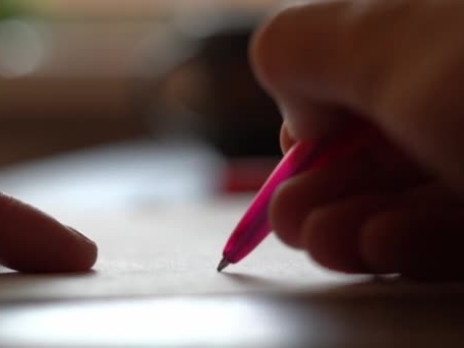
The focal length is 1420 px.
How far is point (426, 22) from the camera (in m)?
0.332
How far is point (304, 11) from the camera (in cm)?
35.3
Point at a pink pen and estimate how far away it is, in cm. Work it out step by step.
Location: (278, 176)
Edges: (217, 268), (363, 127)
Apparent size = √((363 − 217)² + (268 − 127)²) = 203 px
Actual size ≈ 5.6 cm
Depth = focal length × actual size ÷ apparent size = 1420 × 5.6 ÷ 203 = 39.2 cm
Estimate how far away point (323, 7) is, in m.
0.348
